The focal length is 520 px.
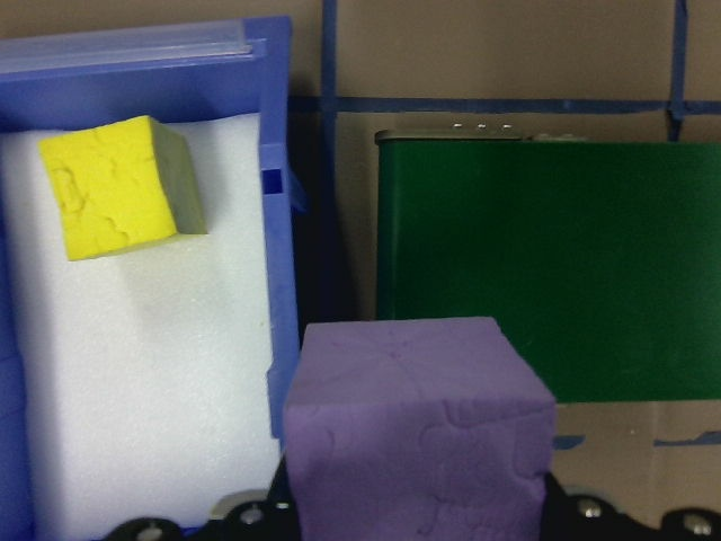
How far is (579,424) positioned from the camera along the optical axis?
37.4cm

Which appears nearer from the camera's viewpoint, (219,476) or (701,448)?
(219,476)

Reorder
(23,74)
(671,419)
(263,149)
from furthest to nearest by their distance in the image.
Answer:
(671,419) > (23,74) > (263,149)

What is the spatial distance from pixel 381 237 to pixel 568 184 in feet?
0.359

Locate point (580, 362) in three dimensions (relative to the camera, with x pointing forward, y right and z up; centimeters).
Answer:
(30.0, 12.4, -5.3)

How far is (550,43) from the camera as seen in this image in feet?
1.169

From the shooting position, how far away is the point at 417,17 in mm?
352

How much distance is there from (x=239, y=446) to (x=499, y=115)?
0.917 ft

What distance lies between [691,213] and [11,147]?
40.3 centimetres

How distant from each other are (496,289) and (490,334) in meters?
0.155

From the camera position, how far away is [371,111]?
0.356m

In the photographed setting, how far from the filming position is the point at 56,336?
321 millimetres

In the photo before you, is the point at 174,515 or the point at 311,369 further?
the point at 174,515

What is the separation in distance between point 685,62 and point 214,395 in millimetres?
389

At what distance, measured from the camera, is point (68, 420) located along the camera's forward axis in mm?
323

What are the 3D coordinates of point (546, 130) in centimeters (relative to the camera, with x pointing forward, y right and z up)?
(36.0, 12.6, 9.7)

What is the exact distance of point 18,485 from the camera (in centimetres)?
31.4

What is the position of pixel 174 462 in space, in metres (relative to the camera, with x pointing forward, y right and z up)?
(0.328, -0.120, -0.121)

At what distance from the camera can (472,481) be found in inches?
4.69

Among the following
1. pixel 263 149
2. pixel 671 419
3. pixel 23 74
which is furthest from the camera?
pixel 671 419

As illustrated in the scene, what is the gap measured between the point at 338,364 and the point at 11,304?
27.9cm

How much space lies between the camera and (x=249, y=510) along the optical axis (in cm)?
11.2
